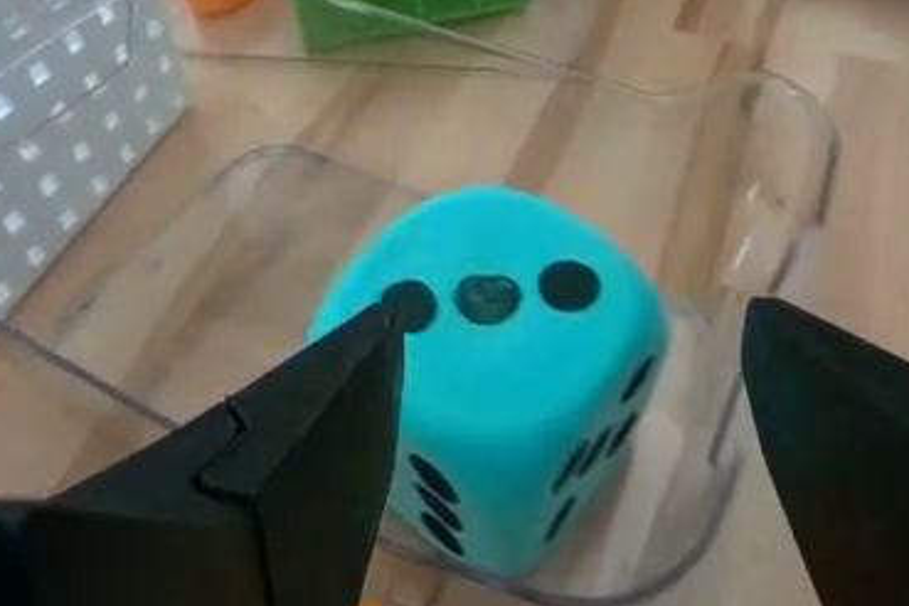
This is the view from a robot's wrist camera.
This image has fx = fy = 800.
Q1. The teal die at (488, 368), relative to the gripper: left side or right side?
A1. left

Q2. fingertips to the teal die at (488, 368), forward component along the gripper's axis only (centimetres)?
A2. 7.4

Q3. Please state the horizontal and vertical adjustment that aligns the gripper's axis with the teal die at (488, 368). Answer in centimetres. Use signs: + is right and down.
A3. -1.5, 5.3

